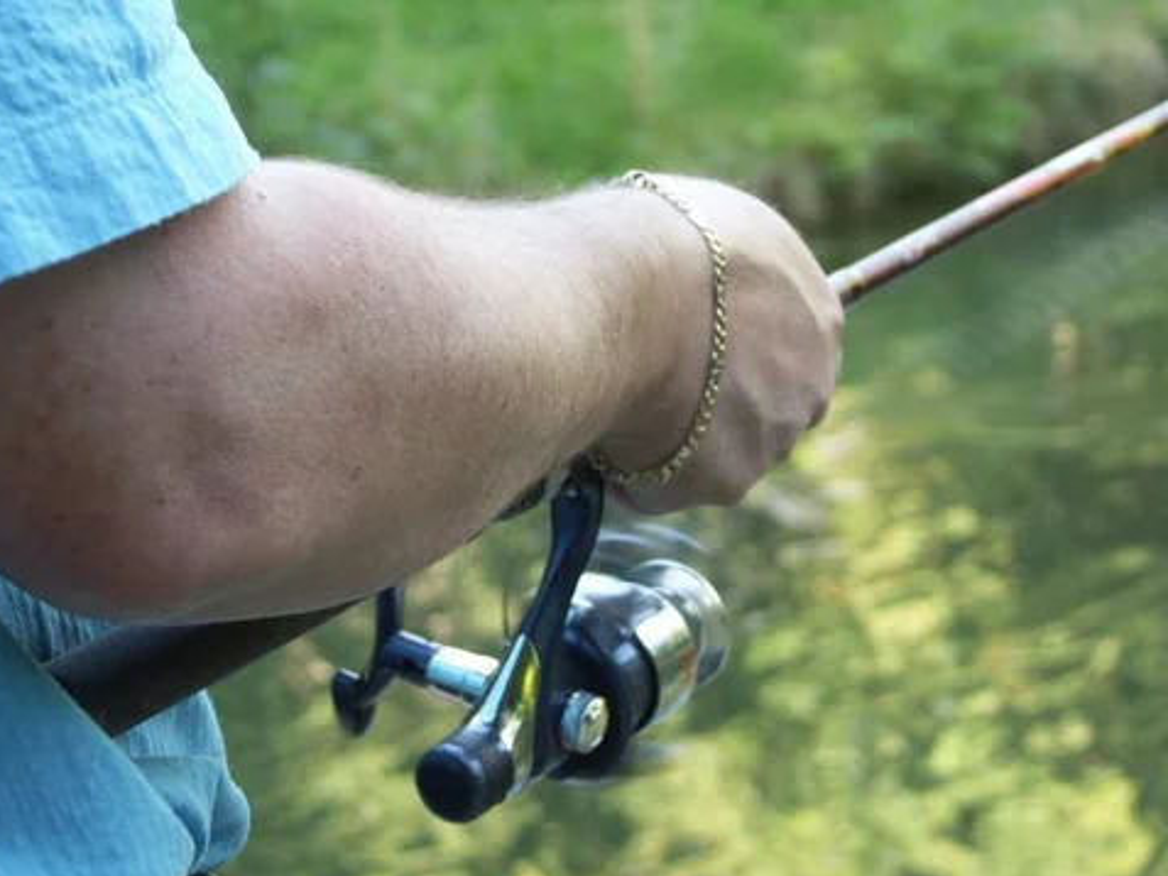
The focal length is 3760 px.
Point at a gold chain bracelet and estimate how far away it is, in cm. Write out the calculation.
Position in the image: (716, 348)
Edges: (664, 483), (691, 204)
Span in the image = sqrt((691 - 664)^2 + (483 - 204)^2) = 280 px
Actual span: about 7.5 cm
Depth = focal length * actual span / span in the image = 3760 * 7.5 / 280 = 100.7 cm
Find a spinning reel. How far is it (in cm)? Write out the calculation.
Position in the image: (557, 666)
Edges: (351, 730), (703, 578)
Span in the image = sqrt((703 - 351)^2 + (730 - 578)^2) = 383 px
Actual span: about 11.1 cm
Depth = focal length * actual span / span in the image = 3760 * 11.1 / 383 = 109.0 cm
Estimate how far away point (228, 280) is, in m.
0.785
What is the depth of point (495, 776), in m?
1.005
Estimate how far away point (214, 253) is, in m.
0.784
